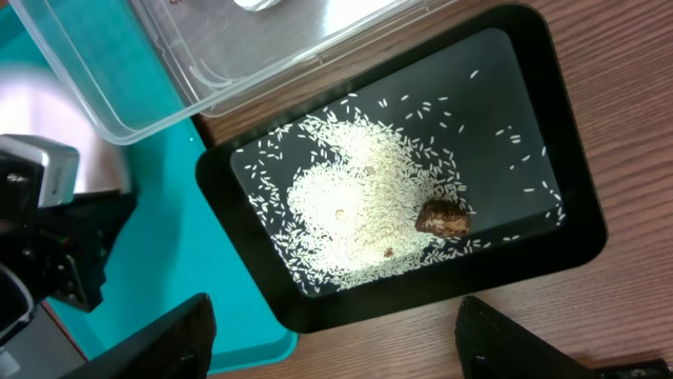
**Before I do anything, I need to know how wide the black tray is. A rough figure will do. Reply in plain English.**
Close to 0.27 metres.

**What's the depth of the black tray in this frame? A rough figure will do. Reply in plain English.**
It's about 0.25 metres away.

